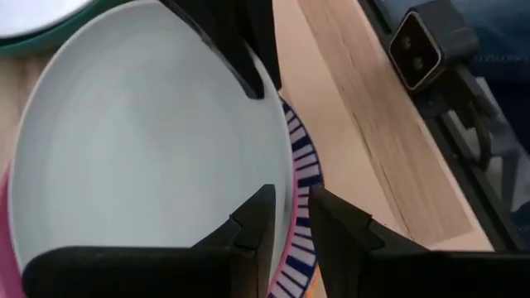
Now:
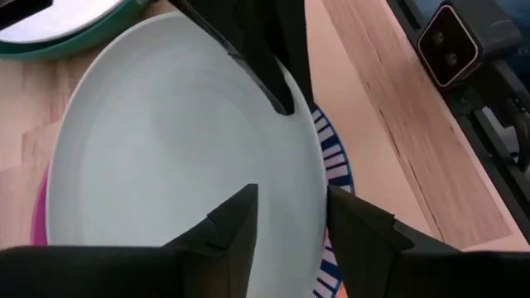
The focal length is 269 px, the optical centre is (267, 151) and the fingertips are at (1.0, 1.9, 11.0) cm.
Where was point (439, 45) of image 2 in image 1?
[407, 49]
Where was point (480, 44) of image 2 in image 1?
[442, 49]
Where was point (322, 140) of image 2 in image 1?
[293, 140]
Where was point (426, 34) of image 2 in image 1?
[395, 38]
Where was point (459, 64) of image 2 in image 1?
[425, 68]
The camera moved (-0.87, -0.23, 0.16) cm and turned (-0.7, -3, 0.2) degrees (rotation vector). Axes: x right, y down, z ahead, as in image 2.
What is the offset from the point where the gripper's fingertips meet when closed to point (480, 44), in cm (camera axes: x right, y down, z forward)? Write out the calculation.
Same point in image 1: (442, 49)
Lens distortion: small
Corrected for the turn = (442, 49) rotated by (0.7, 3, -0.2) degrees = (463, 41)
Disparity in x = 463 - 480 = -17 px
Pixels from centre = 463 - 267 = 196 px
Depth = (focal length * move right - pixels from centre * move ahead) / disparity = (269 * (-0.87) - 196 * 0.16) / (-17) = (-234.03 - 31.36) / (-17) = -265.39 / (-17) = 15.6 cm
Right of the camera ~ 12.5 cm
Down from the camera ~ -6.3 cm
From the fingertips = (right, down, depth) - fingertips = (12.5, -6.3, 15.6) - (1.0, 1.9, 11.0) = (11.5, -8.2, 4.6) cm
Would the fingertips close on that exact spot? no
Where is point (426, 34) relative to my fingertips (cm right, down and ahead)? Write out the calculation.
Same point in image 1: (395, 38)
Lens distortion: small
Corrected for the turn = (395, 38) rotated by (0.7, 3, -0.2) degrees = (413, 31)
Disparity in x = 413 - 426 = -13 px
Pixels from centre = 413 - 267 = 146 px
Depth = (focal length * move right - pixels from centre * move ahead) / disparity = (269 * (-0.87) - 146 * 0.16) / (-13) = (-234.03 - 23.36) / (-13) = -257.39 / (-13) = 19.8 cm
Right of the camera ~ 11.8 cm
Down from the camera ~ -8.8 cm
From the fingertips = (right, down, depth) - fingertips = (11.8, -8.8, 19.8) - (1.0, 1.9, 11.0) = (10.8, -10.7, 8.8) cm
Would the fingertips close on that exact spot? no
